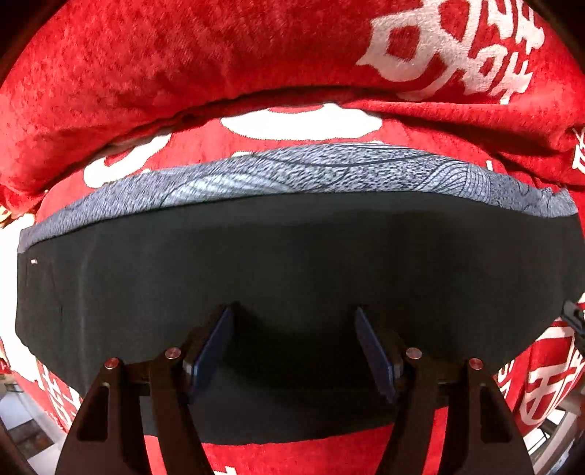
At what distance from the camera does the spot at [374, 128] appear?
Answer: 0.175 meters.
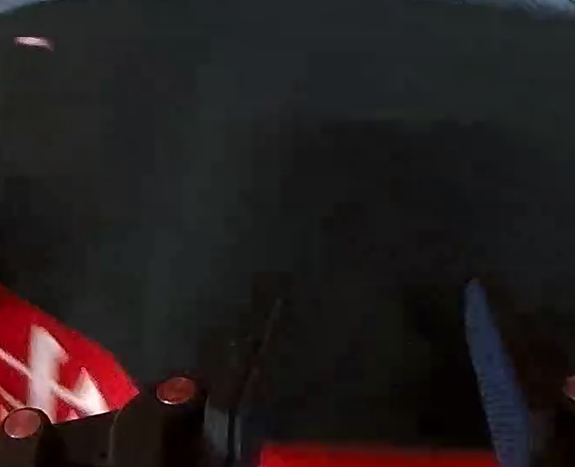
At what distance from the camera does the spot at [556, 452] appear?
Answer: 0.071 meters.
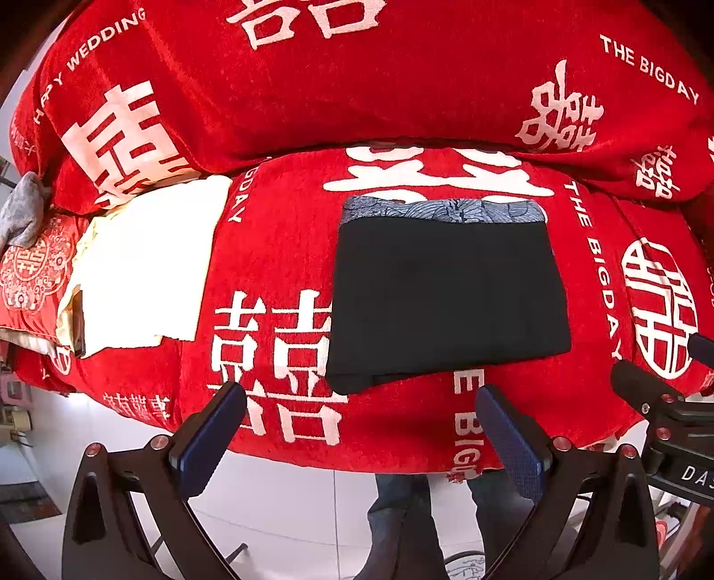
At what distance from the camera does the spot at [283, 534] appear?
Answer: 0.769 meters.
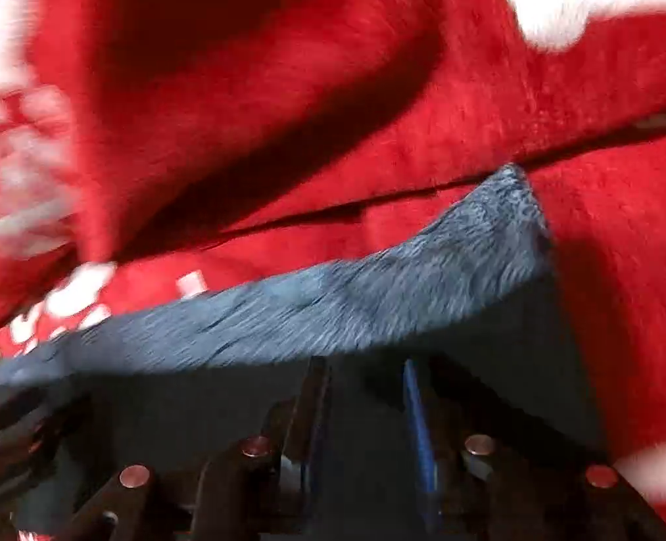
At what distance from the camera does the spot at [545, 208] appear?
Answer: 0.134 meters.
